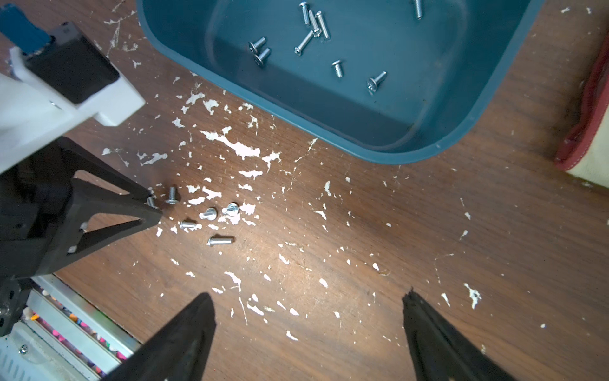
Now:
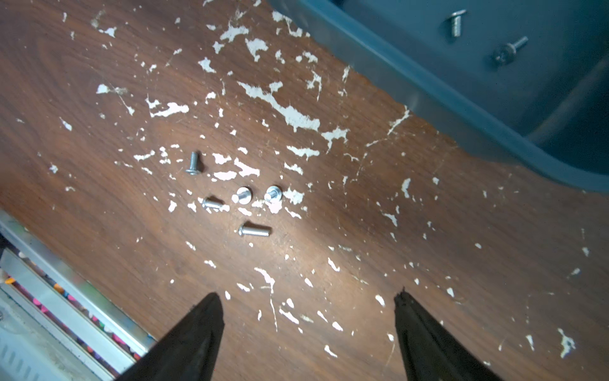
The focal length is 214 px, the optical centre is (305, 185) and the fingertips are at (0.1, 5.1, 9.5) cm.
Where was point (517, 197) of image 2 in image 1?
[408, 181]
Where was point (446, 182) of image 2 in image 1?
[355, 179]
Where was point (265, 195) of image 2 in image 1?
[227, 211]
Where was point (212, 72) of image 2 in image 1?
[182, 127]
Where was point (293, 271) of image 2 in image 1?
[254, 269]
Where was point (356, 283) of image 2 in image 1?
[303, 271]
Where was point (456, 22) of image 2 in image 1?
[337, 68]
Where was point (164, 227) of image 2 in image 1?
[153, 250]
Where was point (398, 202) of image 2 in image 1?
[324, 200]
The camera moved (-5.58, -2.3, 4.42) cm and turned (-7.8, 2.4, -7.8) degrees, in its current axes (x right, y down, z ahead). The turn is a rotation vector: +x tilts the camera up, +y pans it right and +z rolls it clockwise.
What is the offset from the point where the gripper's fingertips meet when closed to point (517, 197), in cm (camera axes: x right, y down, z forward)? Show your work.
Same point in image 1: (408, 181)
Lens distortion: small
Without the rotation = (408, 181) rotated by (7.8, -2.4, 7.8) degrees = (399, 165)
Parallax in x = 399 - 517 = -118 px
Pixels from centre = 399 - 305 = 94 px
Depth = (focal length * move right - pixels from centre * move ahead) / parallax = (214 * (-5.58) - 94 * 4.42) / (-118) = (-1194.12 - 415.48) / (-118) = -1609.6 / (-118) = 13.6 cm
Right of the camera = (x - centre x) * depth / focal length = (517 - 305) * 13.6 / 214 = 13.5 cm
Down from the camera = (y - centre y) * depth / focal length = (197 - 185) * 13.6 / 214 = 0.8 cm
Offset = (right, down, depth) - fingertips = (13.5, 0.8, 13.6) - (0.1, 5.1, 9.5) = (13.4, -4.3, 4.1) cm
Between the fingers? no
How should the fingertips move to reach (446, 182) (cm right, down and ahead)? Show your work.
Same point in image 1: (355, 179)
Lens distortion: small
Without the rotation = (355, 179) rotated by (7.8, -2.4, 7.8) degrees = (348, 156)
Parallax in x = 348 - 446 = -98 px
Pixels from centre = 348 - 305 = 43 px
Depth = (focal length * move right - pixels from centre * move ahead) / parallax = (214 * (-5.58) - 43 * 4.42) / (-98) = (-1194.12 - 190.06) / (-98) = -1384.18 / (-98) = 14.1 cm
Right of the camera = (x - centre x) * depth / focal length = (446 - 305) * 14.1 / 214 = 9.3 cm
Down from the camera = (y - centre y) * depth / focal length = (182 - 185) * 14.1 / 214 = -0.2 cm
Offset = (right, down, depth) - fingertips = (9.3, -0.2, 14.1) - (0.1, 5.1, 9.5) = (9.2, -5.3, 4.6) cm
Between the fingers? no
